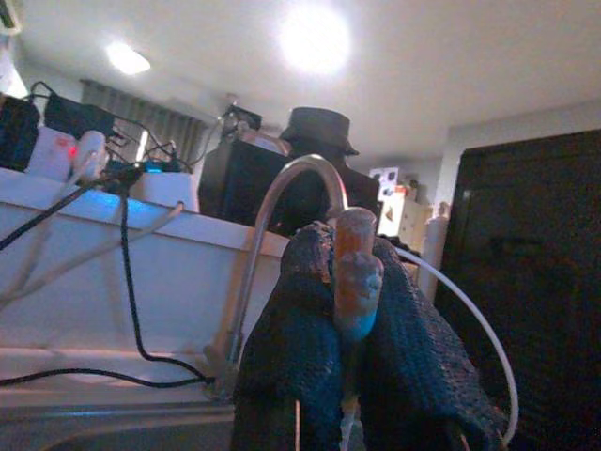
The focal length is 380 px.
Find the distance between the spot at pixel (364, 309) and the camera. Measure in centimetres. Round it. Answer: 6 cm.
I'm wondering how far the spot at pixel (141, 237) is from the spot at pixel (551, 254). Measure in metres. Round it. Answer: 0.53 m.
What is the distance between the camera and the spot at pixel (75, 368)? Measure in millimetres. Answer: 458 mm.
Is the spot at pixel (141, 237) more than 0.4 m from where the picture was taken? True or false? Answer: True.
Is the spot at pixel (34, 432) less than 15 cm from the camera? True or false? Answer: False.
